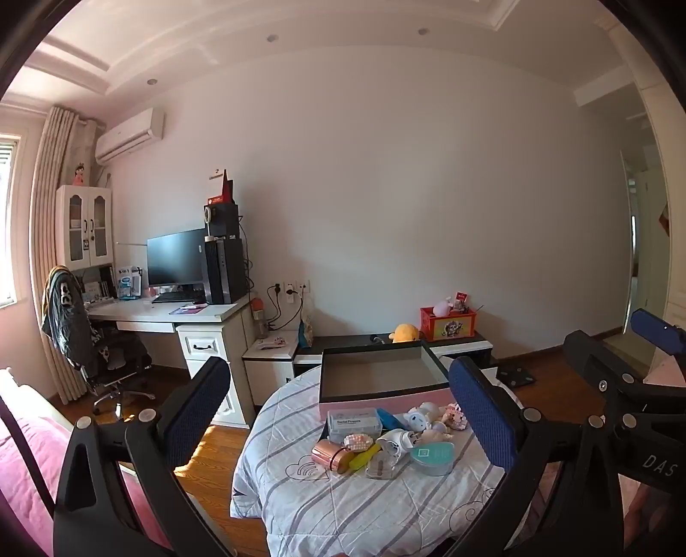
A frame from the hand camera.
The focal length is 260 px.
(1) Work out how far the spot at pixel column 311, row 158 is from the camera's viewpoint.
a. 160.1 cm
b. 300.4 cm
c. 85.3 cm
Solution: a.
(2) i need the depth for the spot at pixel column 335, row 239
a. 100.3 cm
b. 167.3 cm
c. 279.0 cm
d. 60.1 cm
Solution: b.
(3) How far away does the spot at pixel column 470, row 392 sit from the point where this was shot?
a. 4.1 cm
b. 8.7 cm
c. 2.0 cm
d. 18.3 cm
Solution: b.
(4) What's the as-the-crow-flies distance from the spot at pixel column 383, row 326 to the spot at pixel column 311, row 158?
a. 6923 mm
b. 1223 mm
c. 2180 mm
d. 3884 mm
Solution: b.
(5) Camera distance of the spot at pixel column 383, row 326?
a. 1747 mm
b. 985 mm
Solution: a.
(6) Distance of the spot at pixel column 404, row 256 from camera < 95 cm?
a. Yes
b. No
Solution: b.
